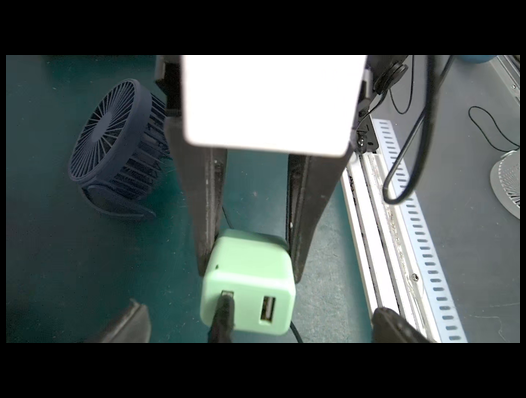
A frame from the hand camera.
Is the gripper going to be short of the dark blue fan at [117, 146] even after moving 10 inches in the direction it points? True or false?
false
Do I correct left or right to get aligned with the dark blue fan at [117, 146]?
Left!
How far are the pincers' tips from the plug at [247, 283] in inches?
approx 0.6 inches
